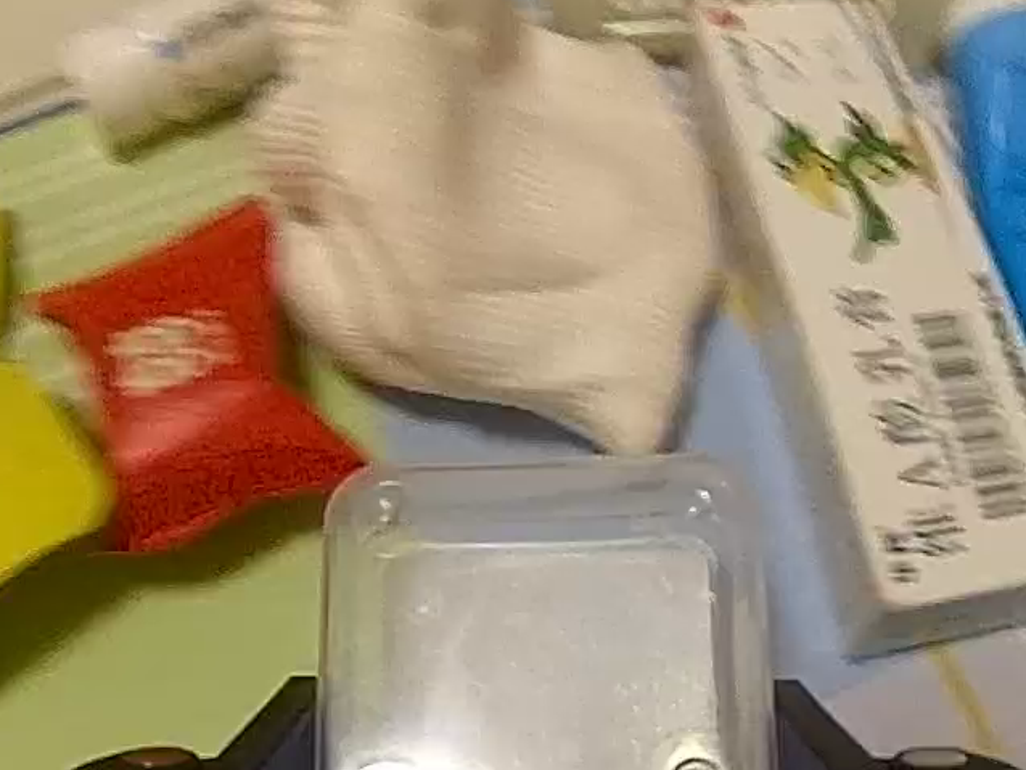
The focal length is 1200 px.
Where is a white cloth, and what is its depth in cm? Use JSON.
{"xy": [494, 203], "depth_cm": 19.0}
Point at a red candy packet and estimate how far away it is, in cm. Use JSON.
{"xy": [208, 434], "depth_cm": 18.3}
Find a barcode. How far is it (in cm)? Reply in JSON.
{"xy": [967, 399], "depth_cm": 18.5}
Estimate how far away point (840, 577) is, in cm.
19.0
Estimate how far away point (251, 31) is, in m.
0.230
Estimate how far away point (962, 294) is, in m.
0.194
